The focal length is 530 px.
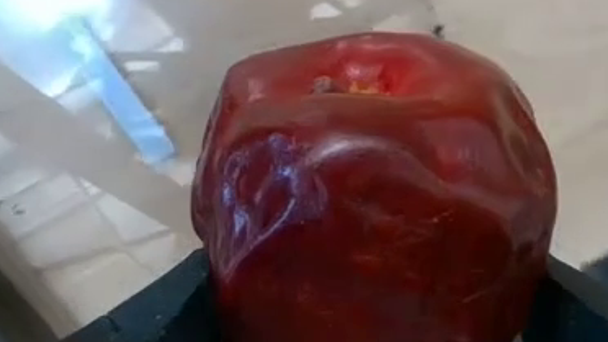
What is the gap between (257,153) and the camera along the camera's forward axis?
7.9cm

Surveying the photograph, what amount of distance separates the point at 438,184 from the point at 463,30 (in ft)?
0.341

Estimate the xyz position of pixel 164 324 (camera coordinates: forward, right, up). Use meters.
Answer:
(0.073, -0.019, -0.021)

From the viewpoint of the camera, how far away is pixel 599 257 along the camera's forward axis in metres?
0.195

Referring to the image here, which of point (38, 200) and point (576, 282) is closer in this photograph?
point (576, 282)

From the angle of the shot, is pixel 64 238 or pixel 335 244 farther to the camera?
pixel 64 238

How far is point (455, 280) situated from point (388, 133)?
0.024 meters

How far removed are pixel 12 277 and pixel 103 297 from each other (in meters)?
0.030

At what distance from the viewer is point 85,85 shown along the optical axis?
16.0cm

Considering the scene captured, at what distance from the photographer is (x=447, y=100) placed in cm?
8.1

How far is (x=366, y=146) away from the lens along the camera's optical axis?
73mm

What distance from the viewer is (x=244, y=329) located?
85mm

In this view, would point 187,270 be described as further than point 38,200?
No

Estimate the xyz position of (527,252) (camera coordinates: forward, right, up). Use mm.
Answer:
(81, 35, -13)

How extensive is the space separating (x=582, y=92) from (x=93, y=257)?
17.2 centimetres

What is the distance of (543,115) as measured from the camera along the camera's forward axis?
174 mm

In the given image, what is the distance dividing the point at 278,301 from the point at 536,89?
13.0 cm

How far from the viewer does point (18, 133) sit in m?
0.163

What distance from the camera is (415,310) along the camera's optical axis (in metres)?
0.078

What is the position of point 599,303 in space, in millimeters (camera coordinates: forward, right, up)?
(77, 45, -20)
